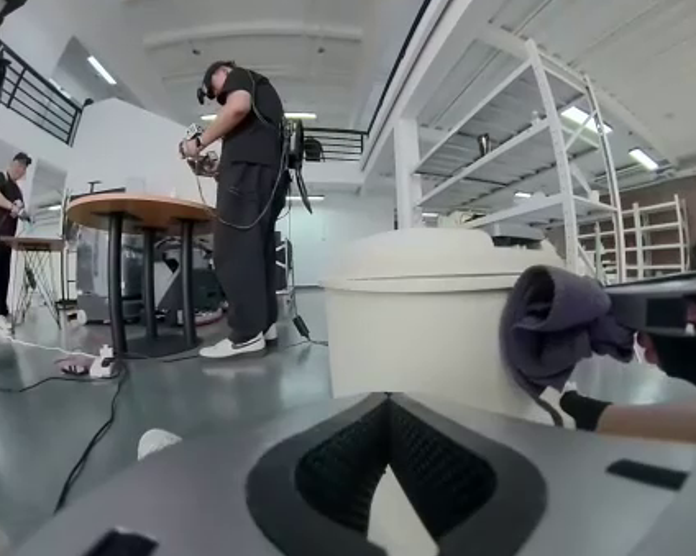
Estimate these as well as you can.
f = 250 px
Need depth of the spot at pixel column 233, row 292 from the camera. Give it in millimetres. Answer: 1110 mm.
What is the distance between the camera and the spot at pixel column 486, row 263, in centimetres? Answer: 14.5 cm.
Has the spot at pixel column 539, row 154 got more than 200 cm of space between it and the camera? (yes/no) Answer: No.
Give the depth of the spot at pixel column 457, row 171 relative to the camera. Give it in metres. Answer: 2.647 m.
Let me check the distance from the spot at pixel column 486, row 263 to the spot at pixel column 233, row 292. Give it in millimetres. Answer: 1146 mm.
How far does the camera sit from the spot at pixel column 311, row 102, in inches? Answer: 257.2 in.
